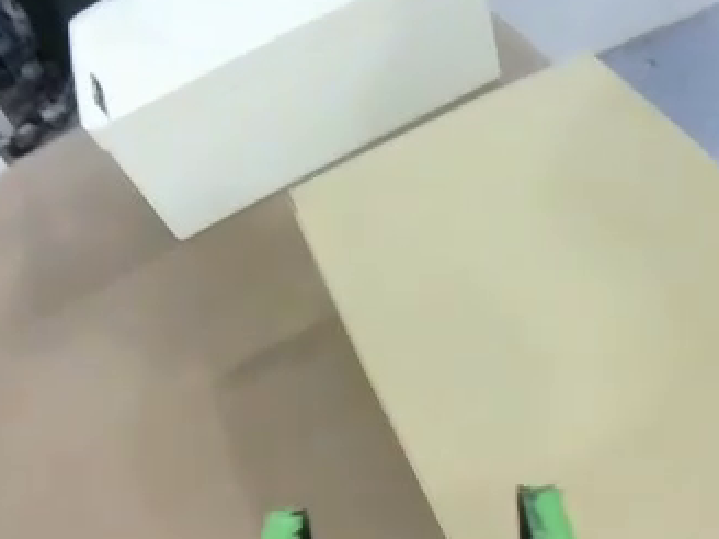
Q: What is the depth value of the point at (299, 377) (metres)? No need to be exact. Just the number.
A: 0.55
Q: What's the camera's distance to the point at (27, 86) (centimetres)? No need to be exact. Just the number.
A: 318
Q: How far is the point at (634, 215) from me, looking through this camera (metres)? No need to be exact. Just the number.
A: 0.39
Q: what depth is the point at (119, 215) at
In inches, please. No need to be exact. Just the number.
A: 29
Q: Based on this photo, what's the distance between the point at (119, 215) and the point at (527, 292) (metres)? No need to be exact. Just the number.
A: 0.49
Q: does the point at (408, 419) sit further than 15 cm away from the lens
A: Yes.
